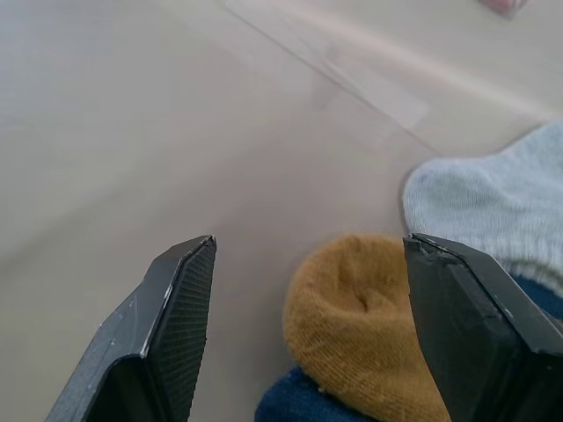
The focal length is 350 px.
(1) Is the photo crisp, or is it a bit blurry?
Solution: It is a bit soft and hazy, especially toward the background.
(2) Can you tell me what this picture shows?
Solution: Two dark gripper fingers reach toward a small group of knitted, sock-like items in mustard brown, dark blue and light grey on a pale surface.
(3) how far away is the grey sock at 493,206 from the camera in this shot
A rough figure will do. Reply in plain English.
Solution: I'd say 6 inches.
